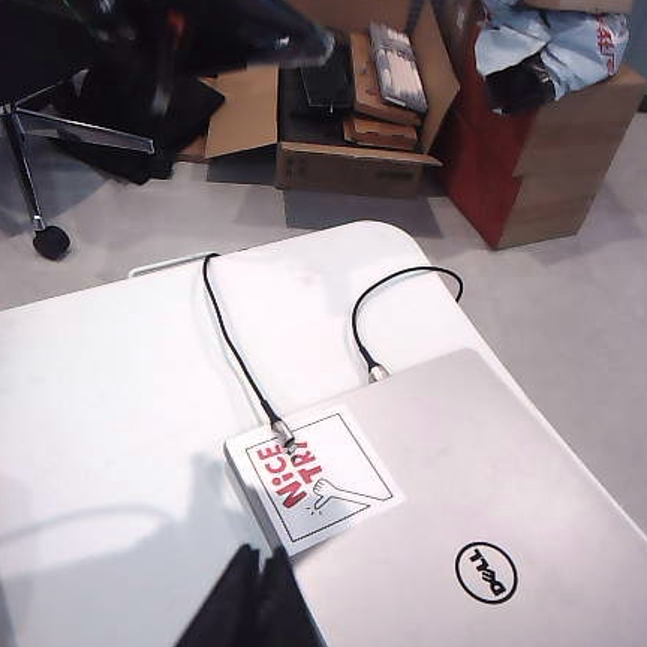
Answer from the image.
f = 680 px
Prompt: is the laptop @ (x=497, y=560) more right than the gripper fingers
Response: yes

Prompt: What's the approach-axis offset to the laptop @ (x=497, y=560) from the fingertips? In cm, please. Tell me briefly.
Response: About 23.5 cm, forward only.

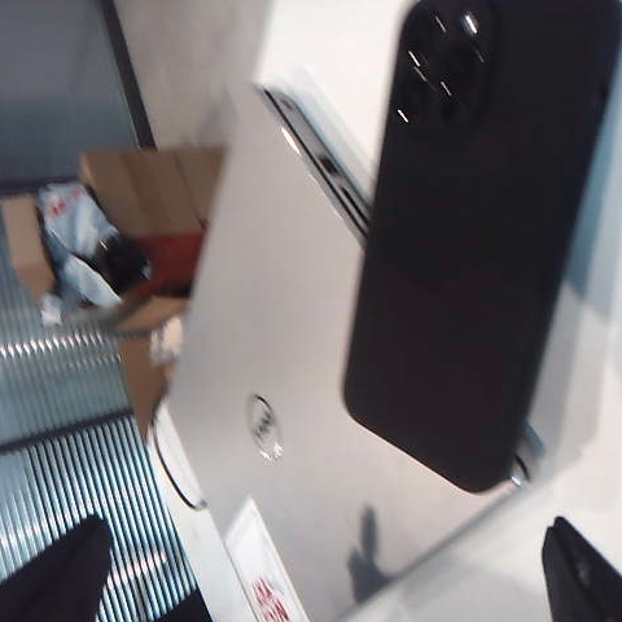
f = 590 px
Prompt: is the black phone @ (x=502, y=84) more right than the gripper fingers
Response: yes

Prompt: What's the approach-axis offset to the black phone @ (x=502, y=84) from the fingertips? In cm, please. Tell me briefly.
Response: About 13.0 cm, forward only.

